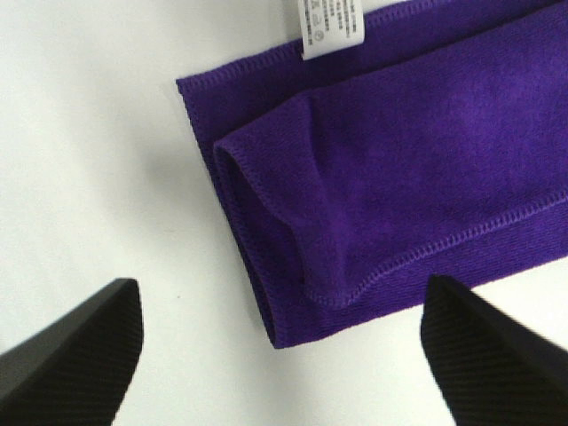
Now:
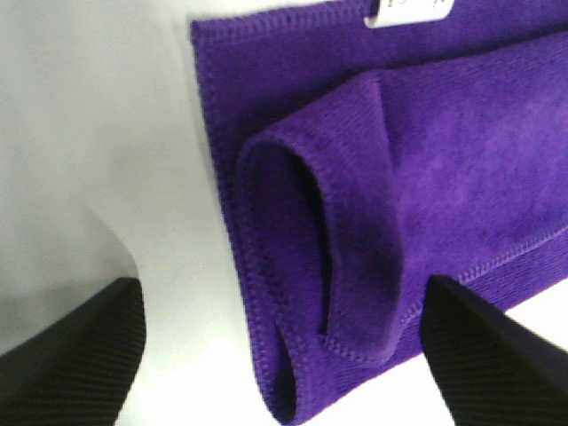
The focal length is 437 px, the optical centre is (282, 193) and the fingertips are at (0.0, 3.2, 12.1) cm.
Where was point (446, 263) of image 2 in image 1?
[412, 234]
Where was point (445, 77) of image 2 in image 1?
[359, 87]
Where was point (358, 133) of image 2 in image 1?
[276, 134]
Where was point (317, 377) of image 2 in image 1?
[293, 312]
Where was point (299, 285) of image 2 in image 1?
[281, 247]
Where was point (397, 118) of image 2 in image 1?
[323, 121]
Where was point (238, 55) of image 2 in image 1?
[211, 95]
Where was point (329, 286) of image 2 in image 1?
[298, 247]
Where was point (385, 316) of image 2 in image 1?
[328, 265]
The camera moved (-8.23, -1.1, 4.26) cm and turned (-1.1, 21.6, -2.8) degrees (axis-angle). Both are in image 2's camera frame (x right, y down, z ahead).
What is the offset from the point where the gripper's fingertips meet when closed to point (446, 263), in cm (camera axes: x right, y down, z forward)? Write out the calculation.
Match in image 1: (412, 234)
Lens distortion: small
With the camera's turn undone = (412, 234) rotated by (1.1, -21.6, 2.8) degrees = (242, 226)
Parallax in x = 242 - 446 = -204 px
Pixels from centre = 242 - 282 = -40 px
Depth = (focal length * move right - pixels from centre * move ahead) / parallax = (437 * (-8.23) - (-40) * 4.26) / (-204) = (-3596.51 - (-170.4)) / (-204) = -3426.11 / (-204) = 16.8 cm
Right of the camera = (x - centre x) * depth / focal length = (446 - 282) * 16.8 / 437 = 6.3 cm
Down from the camera = (y - centre y) * depth / focal length = (263 - 193) * 16.8 / 437 = 2.7 cm
From the fingertips = (right, down, depth) - fingertips = (6.3, 2.7, 16.8) - (0.0, 3.2, 12.1) = (6.3, -0.5, 4.7) cm
Between the fingers? no
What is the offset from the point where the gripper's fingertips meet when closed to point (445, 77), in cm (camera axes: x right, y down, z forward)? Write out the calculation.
Match in image 1: (359, 87)
Lens distortion: small
With the camera's turn undone = (359, 87) rotated by (1.1, -21.6, 2.8) degrees = (198, 77)
Parallax in x = 198 - 445 = -247 px
Pixels from centre = 198 - 282 = -84 px
Depth = (focal length * move right - pixels from centre * move ahead) / parallax = (437 * (-8.23) - (-84) * 4.26) / (-247) = (-3596.51 - (-357.84)) / (-247) = -3238.67 / (-247) = 13.1 cm
Right of the camera = (x - centre x) * depth / focal length = (445 - 282) * 13.1 / 437 = 4.9 cm
Down from the camera = (y - centre y) * depth / focal length = (77 - 193) * 13.1 / 437 = -3.5 cm
From the fingertips = (right, down, depth) - fingertips = (4.9, -3.5, 13.1) - (0.0, 3.2, 12.1) = (4.9, -6.7, 1.0) cm
Between the fingers? no
